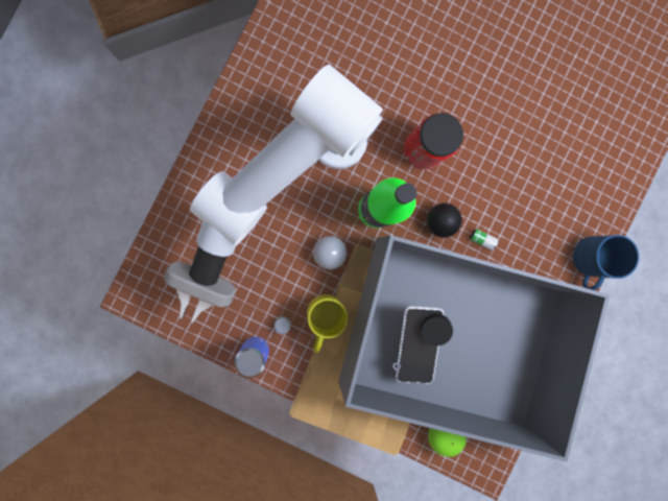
Of the bottle at (387, 204) and the surface at (408, 315), which has the smaller depth?
1) the bottle at (387, 204) 2) the surface at (408, 315)
1)
Could you tell me how far apart the phone at (416, 348) and the battery at (483, 239) really are?
1) 1.091m 2) 0.529m 3) 0.257m 4) 0.125m
3)
Please report the distance between the lens and the surface at (191, 306).
1) 1.061m 2) 2.250m 3) 0.236m 4) 0.500m
1)
